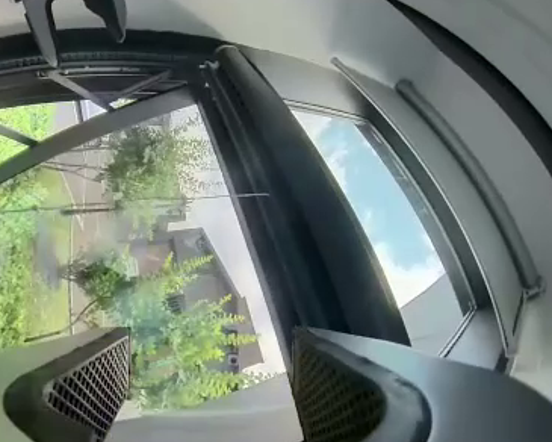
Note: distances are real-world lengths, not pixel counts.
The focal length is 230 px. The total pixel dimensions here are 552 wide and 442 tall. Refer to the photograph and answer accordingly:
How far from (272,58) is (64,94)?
484mm

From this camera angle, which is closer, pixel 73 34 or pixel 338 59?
pixel 73 34

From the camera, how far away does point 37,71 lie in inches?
8.61

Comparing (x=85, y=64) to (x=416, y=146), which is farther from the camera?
(x=416, y=146)

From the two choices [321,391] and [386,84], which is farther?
[386,84]

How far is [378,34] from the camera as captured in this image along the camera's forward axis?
1.744ft

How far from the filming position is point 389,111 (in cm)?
53.5

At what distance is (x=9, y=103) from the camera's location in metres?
0.23

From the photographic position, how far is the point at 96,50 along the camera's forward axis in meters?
0.26

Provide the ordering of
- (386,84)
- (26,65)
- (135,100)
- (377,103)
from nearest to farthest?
(26,65), (135,100), (377,103), (386,84)

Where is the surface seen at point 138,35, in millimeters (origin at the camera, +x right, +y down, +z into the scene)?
(-233, -356, 304)

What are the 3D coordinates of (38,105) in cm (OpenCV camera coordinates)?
(-47.5, -25.3, 27.9)

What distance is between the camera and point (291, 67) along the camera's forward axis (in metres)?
0.54

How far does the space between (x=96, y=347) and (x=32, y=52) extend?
498 millimetres

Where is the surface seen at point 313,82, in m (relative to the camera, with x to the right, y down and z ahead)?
(0.125, -0.391, 0.617)

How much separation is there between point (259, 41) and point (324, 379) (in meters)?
0.59

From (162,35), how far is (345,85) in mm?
548

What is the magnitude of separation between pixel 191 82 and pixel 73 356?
0.51 metres

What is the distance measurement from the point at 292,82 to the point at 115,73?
450mm

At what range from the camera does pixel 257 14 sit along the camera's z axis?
0.38 m

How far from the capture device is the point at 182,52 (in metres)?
0.36

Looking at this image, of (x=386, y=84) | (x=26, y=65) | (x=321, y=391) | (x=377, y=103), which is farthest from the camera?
(x=386, y=84)

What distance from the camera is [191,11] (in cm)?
32.2
